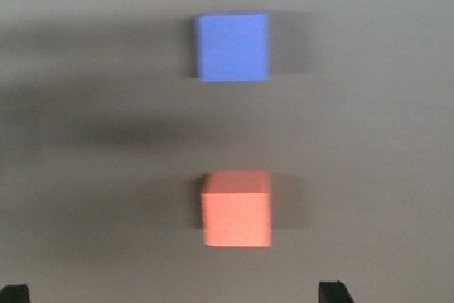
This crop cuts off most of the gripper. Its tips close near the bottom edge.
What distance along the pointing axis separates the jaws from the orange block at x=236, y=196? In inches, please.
12.6 inches
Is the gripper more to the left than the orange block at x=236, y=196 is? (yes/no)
Yes
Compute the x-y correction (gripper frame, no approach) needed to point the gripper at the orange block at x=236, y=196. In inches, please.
Right 1.7 inches, down 2.4 inches
